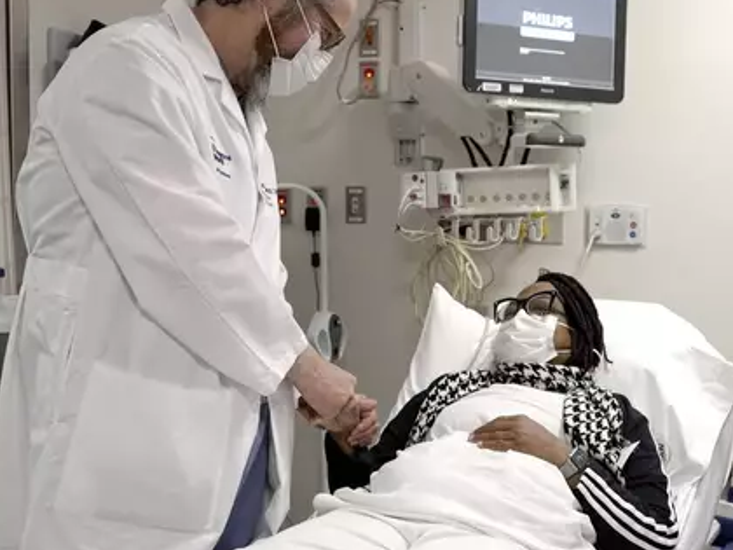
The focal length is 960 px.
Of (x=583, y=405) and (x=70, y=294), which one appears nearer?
(x=70, y=294)

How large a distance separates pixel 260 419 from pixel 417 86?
5.20 feet

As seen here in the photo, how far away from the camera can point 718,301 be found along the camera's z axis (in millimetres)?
2701

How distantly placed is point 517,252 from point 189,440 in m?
1.75

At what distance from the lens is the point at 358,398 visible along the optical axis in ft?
4.87

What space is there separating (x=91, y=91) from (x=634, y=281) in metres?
1.87

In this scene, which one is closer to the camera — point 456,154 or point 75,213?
point 75,213

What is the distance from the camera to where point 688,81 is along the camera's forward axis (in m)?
2.71

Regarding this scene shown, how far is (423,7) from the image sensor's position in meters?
2.99

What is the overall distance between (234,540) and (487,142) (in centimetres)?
172

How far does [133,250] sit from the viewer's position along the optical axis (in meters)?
1.33

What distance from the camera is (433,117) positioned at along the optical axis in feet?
9.61

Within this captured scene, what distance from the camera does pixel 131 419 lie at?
4.35 ft

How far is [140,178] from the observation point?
131 centimetres

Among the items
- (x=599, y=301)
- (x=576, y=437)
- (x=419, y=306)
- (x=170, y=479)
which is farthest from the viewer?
(x=419, y=306)

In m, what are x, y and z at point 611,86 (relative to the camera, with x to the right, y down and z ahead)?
(0.66, -0.51, 2.61)

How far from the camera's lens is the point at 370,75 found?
10.0ft

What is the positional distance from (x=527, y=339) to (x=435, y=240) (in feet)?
3.15

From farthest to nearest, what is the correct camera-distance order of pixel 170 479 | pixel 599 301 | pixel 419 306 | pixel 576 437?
pixel 419 306 > pixel 599 301 > pixel 576 437 > pixel 170 479

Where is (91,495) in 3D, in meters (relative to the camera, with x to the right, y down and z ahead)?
(-0.38, 0.30, 1.32)

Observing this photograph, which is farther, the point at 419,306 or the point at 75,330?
the point at 419,306

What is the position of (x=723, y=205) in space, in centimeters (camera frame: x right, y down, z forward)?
(100, -19, 268)

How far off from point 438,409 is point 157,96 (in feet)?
3.34
